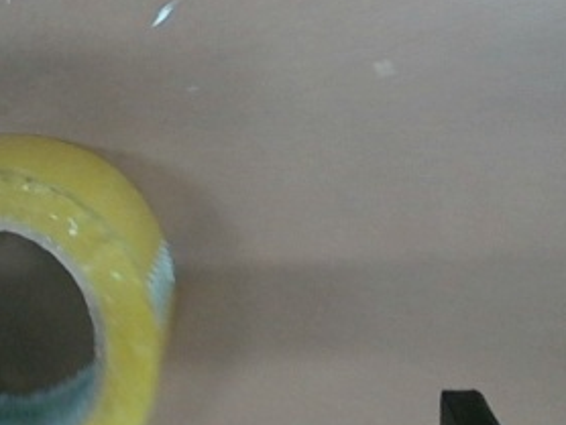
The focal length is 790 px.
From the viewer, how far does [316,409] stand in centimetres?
27.9

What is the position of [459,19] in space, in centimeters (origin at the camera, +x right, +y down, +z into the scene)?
(5.6, -6.2, 24.7)

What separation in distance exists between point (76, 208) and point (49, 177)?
0.039 ft

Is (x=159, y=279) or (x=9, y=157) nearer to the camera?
(x=9, y=157)

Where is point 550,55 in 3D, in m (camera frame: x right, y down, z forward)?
(0.086, -0.051, 0.251)

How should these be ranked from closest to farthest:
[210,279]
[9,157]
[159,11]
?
[9,157]
[159,11]
[210,279]

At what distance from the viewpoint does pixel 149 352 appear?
222 millimetres

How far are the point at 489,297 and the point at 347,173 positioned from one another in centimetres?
6.5

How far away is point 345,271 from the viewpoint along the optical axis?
0.267 meters

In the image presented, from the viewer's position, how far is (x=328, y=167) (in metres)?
0.258

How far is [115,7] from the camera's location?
24.1cm

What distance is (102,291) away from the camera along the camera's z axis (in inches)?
8.53

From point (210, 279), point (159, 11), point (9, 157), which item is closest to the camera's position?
point (9, 157)

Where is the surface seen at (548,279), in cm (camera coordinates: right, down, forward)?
(8.9, 2.2, 27.1)

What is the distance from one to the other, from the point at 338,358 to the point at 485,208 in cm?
7.1

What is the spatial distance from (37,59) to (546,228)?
6.90 inches

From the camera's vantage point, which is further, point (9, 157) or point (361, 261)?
point (361, 261)

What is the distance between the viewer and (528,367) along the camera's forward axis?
278 millimetres

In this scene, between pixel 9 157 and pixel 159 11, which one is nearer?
pixel 9 157

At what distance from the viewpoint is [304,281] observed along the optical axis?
267 millimetres

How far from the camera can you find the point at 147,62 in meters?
0.246

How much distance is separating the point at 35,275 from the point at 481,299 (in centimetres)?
15.0

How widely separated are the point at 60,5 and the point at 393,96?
11.0 cm
